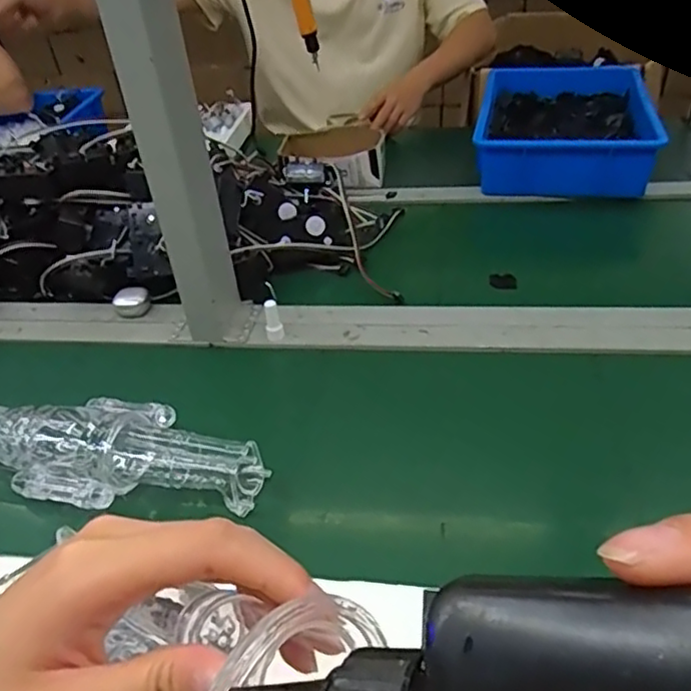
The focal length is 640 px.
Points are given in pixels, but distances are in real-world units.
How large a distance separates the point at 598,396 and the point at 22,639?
0.63m

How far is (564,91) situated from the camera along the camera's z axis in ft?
4.02

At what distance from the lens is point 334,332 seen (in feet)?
2.48

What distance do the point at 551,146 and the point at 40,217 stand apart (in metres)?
0.73

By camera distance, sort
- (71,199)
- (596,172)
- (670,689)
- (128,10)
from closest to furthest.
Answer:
(670,689), (128,10), (71,199), (596,172)

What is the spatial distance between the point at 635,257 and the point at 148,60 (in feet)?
2.66

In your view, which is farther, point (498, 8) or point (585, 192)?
point (498, 8)

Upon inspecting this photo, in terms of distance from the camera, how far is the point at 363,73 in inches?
57.34

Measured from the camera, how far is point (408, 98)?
1.24 metres

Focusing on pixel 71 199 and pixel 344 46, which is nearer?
pixel 71 199

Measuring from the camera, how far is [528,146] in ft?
3.09

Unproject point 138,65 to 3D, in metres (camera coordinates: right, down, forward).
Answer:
(-0.184, -0.249, 0.567)

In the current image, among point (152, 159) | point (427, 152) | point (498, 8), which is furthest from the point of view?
point (498, 8)

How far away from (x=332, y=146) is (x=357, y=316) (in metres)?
0.48

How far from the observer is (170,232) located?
2.209 ft

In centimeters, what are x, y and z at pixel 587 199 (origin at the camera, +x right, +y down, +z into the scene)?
(37.3, -22.5, 98.0)

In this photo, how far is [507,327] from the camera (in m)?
0.73

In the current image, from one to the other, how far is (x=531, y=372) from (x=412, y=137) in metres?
0.81

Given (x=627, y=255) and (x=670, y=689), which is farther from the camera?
(x=627, y=255)

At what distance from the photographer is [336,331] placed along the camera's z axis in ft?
2.49

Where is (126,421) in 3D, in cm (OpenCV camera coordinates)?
(-20.0, 6.9, 58.0)

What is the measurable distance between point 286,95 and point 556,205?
82.3 centimetres

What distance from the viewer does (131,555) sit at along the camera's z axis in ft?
0.59
